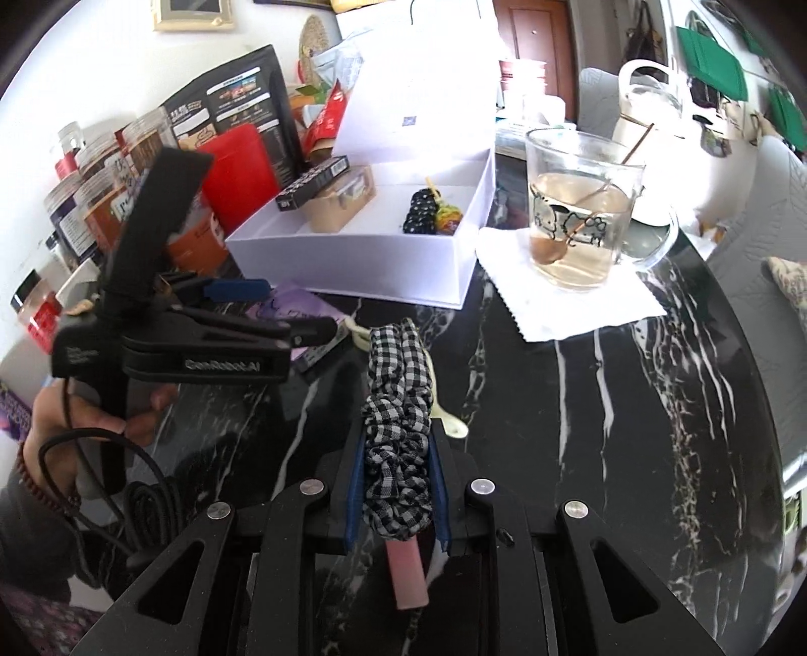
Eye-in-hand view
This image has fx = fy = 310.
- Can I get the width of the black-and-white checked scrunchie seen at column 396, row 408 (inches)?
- 0.9 inches.
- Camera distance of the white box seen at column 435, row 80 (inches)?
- 12.6 inches.
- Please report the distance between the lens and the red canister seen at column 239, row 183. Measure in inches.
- 12.0 inches.
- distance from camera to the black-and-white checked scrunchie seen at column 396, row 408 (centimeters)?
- 11.2 centimeters.
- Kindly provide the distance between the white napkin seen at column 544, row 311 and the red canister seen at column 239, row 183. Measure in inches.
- 14.0 inches.
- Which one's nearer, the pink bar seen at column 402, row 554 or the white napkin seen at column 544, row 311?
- The pink bar.
